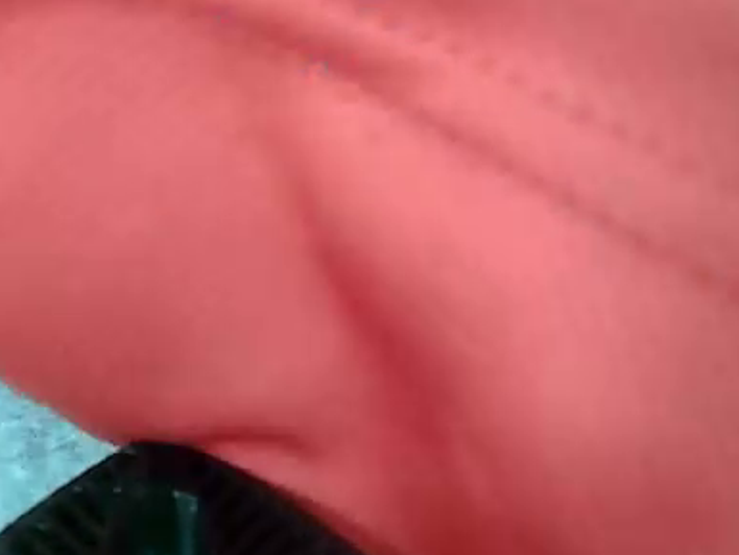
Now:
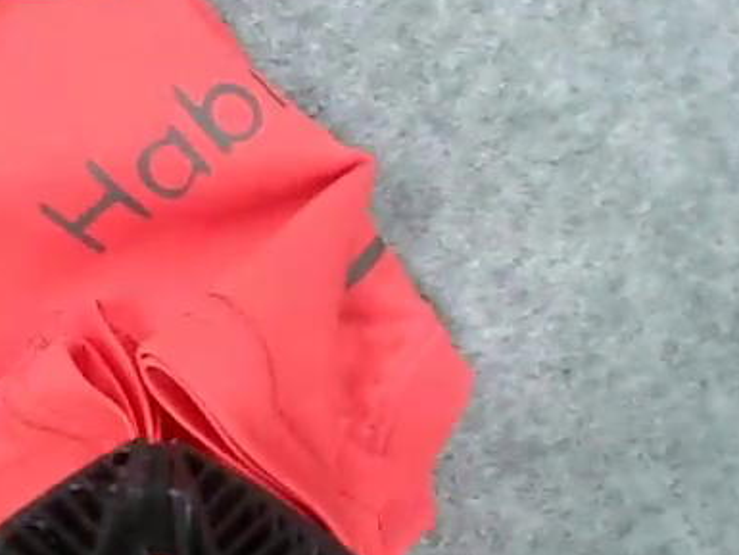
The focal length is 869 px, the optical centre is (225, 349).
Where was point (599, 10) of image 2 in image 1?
out of view
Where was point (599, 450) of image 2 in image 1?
out of view
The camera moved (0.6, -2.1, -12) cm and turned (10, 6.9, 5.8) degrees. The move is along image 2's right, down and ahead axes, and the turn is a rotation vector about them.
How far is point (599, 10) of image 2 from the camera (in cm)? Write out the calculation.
Match in image 1: out of view, so can't triangulate
Depth by eye ≈ 20.3 cm
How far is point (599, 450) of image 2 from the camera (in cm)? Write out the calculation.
Match in image 1: out of view, so can't triangulate
Depth by eye ≈ 23.9 cm
